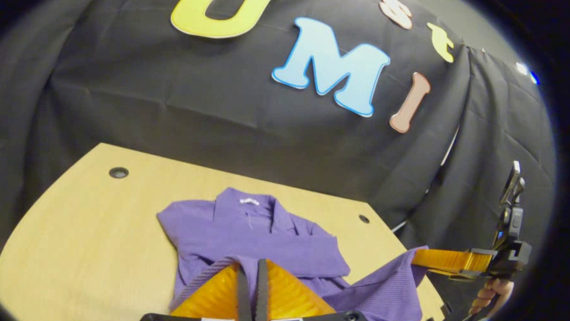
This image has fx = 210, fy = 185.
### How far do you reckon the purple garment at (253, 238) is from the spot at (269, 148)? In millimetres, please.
approximately 404 mm

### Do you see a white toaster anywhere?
no

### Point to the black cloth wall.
(227, 101)

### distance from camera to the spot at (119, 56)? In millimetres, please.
approximately 480 mm

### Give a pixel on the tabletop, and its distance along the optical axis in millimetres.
(87, 248), 207 mm

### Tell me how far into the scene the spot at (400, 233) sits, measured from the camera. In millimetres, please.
approximately 1056 mm

